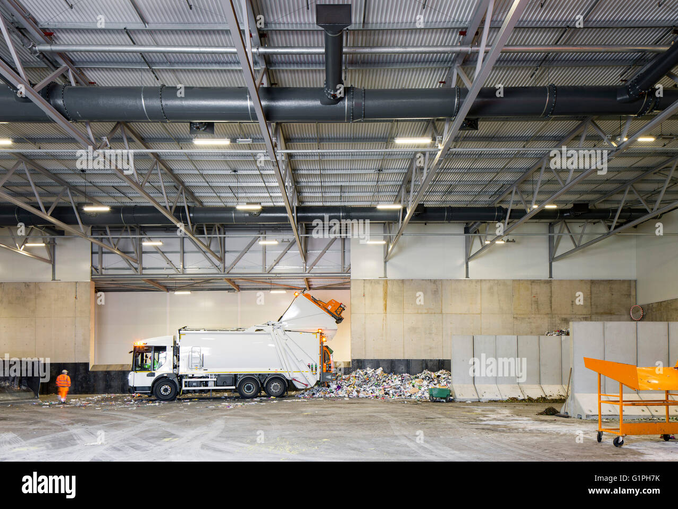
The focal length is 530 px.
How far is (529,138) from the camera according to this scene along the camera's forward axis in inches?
651

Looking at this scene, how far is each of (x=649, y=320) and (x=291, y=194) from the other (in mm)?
18052

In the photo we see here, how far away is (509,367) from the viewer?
2026cm

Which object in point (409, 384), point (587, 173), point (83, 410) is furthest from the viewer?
point (409, 384)

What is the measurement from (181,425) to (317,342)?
8603 millimetres

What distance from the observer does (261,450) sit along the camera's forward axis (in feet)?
32.3

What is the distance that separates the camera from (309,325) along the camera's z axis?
24.7 m

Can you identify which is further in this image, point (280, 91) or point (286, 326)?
point (286, 326)

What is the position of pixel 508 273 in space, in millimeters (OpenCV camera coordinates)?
(8317, 927, 25830)

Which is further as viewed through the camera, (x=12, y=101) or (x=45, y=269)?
(x=45, y=269)

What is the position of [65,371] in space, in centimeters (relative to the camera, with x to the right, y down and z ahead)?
(-1113, 475, 2151)

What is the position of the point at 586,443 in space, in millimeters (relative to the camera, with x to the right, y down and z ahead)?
(4761, 3622, 10116)

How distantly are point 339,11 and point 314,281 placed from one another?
20.8 m

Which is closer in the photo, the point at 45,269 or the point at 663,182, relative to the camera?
the point at 663,182

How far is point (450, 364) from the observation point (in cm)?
2520

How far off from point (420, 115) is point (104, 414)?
524 inches

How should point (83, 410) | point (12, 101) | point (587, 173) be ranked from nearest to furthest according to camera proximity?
point (12, 101)
point (587, 173)
point (83, 410)

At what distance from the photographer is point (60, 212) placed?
21.5 metres

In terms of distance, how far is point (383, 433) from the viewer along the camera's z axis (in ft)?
38.9

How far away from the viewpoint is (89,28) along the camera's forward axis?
10737 mm

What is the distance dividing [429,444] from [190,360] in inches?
508

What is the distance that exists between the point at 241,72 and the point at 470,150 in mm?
7953

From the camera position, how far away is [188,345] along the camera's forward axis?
20.8 meters
